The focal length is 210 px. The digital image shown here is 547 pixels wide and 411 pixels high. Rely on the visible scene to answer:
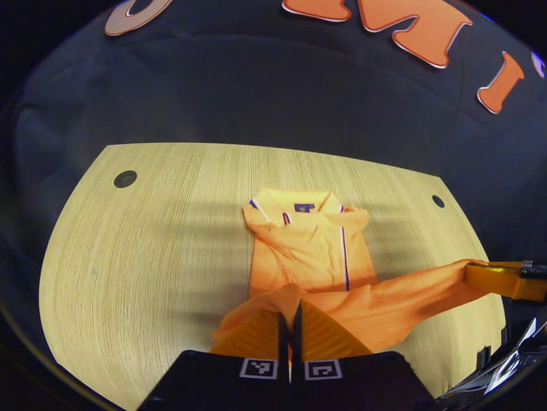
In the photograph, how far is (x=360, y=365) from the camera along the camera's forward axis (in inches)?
2.16

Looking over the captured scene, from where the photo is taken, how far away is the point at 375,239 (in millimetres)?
378

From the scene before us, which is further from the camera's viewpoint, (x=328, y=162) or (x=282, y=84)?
(x=328, y=162)

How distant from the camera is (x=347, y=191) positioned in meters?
0.47

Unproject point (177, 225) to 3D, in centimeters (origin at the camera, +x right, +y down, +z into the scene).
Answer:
(-17.1, 3.8, 34.4)

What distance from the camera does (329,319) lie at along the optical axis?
0.11 meters

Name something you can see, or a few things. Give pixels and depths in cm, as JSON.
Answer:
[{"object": "orange shirt", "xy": [308, 250], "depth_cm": 32.6}, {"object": "dark-edged placket", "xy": [344, 257], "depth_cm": 33.0}, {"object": "collar", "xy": [294, 205], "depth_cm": 40.7}, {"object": "pale wooden table", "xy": [133, 250], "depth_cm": 29.3}]

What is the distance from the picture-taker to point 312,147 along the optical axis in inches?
20.69

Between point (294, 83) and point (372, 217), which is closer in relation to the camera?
point (294, 83)

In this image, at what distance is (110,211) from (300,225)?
383 millimetres

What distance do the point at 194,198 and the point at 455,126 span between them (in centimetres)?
70.4

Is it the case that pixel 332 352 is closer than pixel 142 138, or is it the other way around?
pixel 332 352

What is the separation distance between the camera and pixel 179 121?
439 millimetres

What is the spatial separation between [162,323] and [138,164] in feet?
1.35

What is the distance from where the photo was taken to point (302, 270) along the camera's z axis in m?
0.31

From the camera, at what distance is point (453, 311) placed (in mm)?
259

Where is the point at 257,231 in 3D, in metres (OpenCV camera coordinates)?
(-0.027, 0.048, 0.340)

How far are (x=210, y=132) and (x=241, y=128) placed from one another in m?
0.08
